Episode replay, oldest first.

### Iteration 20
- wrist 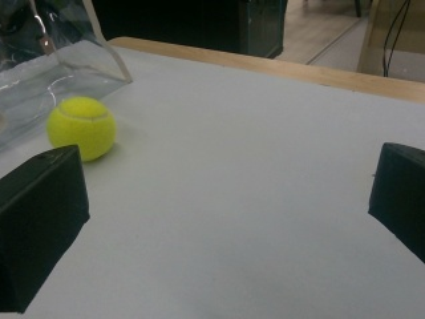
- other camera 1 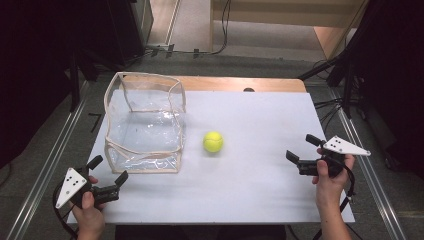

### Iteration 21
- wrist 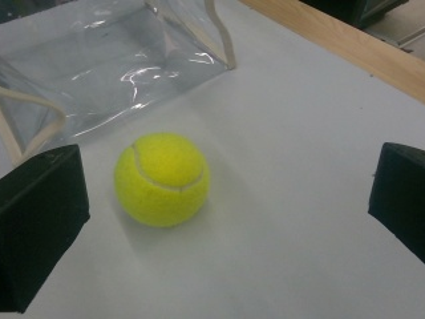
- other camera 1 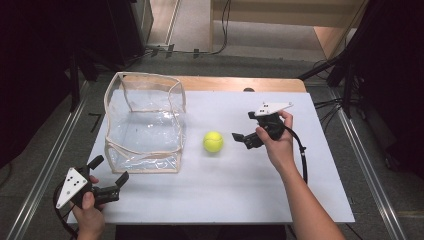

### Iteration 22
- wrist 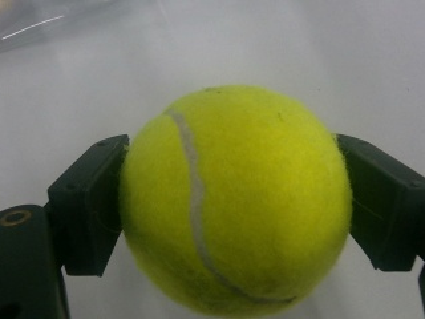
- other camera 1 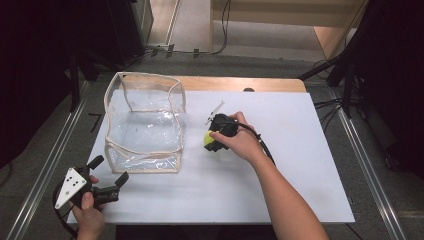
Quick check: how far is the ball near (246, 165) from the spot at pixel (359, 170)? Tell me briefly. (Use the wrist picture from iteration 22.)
They're about 4.1 centimetres apart.
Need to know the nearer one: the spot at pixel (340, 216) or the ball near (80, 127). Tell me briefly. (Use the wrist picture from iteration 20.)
The spot at pixel (340, 216) sits closer.
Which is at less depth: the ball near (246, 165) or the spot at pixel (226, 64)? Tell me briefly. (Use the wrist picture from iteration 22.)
I'd say the ball near (246, 165).
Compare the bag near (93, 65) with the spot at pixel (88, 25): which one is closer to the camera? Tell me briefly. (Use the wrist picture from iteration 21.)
The bag near (93, 65) is closest.
